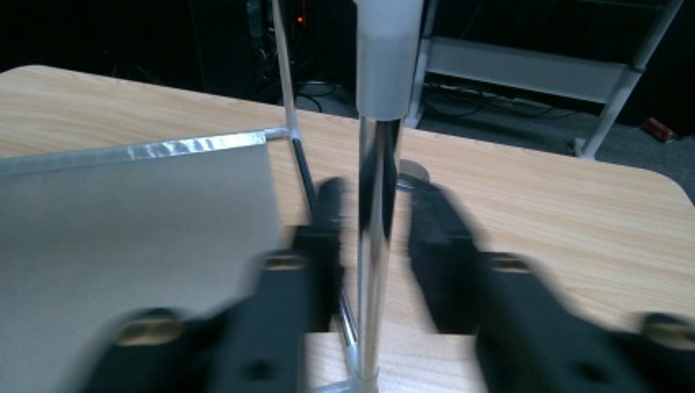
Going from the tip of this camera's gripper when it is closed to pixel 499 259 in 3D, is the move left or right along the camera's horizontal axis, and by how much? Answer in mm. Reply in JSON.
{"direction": "right", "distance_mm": 24}

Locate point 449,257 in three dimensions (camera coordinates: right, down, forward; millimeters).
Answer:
(23, 13, 78)

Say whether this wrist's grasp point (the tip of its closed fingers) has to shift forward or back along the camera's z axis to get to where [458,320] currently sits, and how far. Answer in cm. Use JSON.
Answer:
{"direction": "back", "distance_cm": 3.0}

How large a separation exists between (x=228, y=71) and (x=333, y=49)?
1.706ft

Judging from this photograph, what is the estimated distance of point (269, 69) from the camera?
1.66 m

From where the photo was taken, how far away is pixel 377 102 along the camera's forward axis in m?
0.07

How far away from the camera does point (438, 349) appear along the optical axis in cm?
20.5

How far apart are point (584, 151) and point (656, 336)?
5.431 ft

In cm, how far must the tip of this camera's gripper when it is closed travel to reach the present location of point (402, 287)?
13.7

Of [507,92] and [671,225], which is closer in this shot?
[671,225]

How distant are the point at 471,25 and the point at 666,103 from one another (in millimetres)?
929

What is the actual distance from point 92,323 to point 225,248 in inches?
3.47

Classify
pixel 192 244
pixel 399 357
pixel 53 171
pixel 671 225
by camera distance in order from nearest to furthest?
pixel 399 357 < pixel 192 244 < pixel 671 225 < pixel 53 171

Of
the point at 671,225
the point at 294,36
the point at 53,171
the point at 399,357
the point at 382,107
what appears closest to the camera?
the point at 382,107

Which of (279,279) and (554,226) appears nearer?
(279,279)

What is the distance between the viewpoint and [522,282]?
6.9 cm

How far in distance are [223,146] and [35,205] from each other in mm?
157

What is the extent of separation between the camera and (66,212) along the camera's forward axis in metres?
0.28

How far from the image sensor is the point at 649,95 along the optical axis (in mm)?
1547

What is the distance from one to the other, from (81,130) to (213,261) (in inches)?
9.80

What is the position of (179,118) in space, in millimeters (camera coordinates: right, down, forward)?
(-184, -88, 392)

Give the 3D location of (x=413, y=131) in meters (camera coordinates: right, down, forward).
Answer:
(0.073, -0.071, 0.385)

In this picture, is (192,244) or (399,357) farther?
(192,244)

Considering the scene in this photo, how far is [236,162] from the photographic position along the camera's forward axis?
0.33m

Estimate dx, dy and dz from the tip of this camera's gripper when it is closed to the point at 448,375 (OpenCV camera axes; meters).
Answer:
(0.047, 0.090, 0.082)

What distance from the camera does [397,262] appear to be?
0.25m

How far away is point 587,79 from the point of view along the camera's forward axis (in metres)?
1.28
